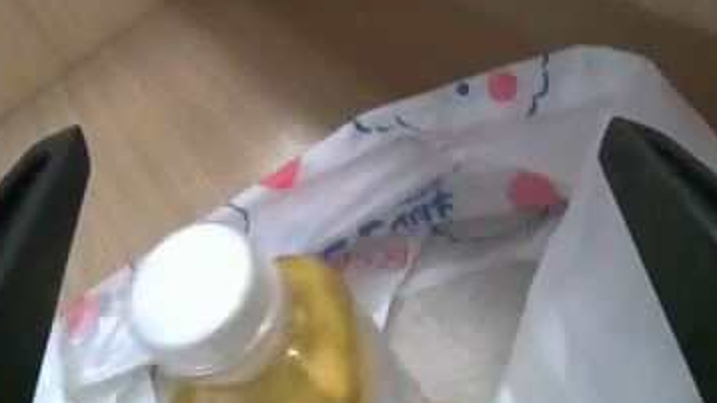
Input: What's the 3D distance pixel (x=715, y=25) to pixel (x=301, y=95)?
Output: 0.257 m.
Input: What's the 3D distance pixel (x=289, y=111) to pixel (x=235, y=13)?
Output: 0.159 m.
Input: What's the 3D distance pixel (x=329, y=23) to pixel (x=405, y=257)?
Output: 0.241 m.
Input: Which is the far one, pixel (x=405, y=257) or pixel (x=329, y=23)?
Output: Pixel (x=329, y=23).
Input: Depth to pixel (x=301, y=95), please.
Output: 0.474 m.
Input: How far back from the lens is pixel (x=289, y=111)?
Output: 0.467 m.
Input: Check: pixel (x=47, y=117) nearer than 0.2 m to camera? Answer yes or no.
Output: No.
